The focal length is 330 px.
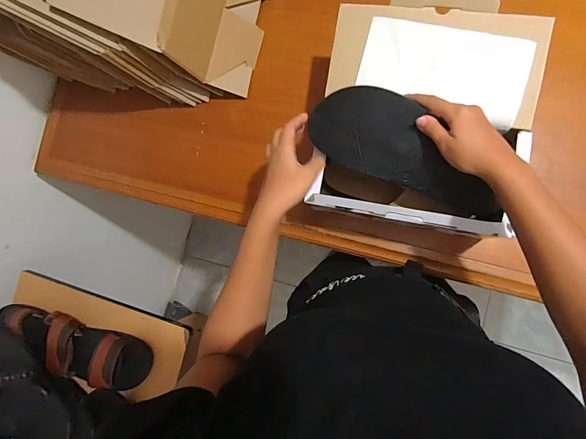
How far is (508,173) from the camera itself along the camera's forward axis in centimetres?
34.1

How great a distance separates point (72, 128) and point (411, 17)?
0.667m

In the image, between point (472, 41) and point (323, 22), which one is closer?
point (472, 41)

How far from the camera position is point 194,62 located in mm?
548

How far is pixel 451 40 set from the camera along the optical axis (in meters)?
0.446

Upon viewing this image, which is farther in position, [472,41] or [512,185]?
[472,41]

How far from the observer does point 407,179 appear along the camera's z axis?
1.418ft

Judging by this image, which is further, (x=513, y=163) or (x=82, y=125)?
(x=82, y=125)

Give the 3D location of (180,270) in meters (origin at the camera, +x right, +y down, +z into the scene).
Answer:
(-0.492, 0.221, 1.467)

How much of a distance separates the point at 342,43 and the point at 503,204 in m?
0.307

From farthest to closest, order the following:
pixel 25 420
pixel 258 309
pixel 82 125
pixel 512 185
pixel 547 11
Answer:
pixel 82 125 → pixel 25 420 → pixel 547 11 → pixel 258 309 → pixel 512 185

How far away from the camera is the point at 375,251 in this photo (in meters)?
0.559

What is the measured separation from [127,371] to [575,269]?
0.704 metres

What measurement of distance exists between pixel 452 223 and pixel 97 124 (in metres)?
0.678

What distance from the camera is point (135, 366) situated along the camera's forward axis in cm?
63.6

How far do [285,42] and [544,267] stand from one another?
546mm

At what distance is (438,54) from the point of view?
447mm

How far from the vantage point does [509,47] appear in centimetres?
42.8

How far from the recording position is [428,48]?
450 millimetres

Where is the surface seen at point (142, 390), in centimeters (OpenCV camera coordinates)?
(-27.4, 31.4, 61.7)

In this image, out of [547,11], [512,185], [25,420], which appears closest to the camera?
[512,185]

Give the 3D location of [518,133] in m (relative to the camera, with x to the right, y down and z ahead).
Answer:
(0.299, -0.114, 0.430)

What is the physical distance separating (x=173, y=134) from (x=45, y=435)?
560mm
